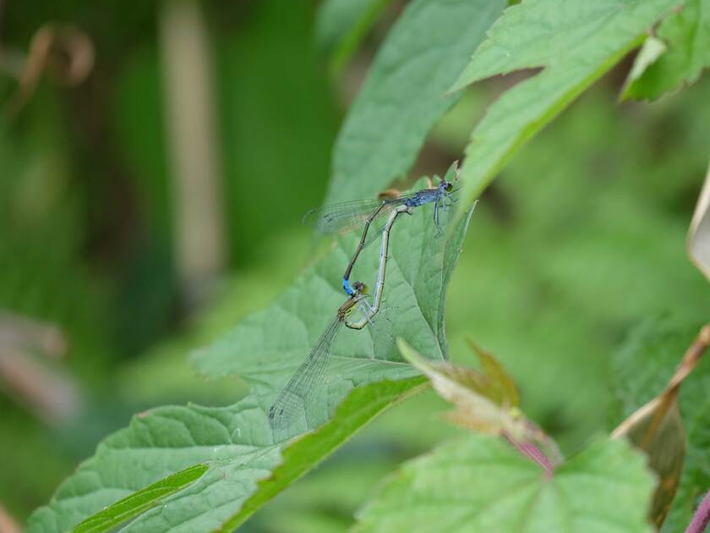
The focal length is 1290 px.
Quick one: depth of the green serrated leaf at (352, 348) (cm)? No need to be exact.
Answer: 19
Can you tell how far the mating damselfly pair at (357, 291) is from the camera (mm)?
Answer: 199
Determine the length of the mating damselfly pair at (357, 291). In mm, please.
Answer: 48
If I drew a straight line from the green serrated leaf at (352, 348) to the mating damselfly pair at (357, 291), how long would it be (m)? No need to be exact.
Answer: 0.01
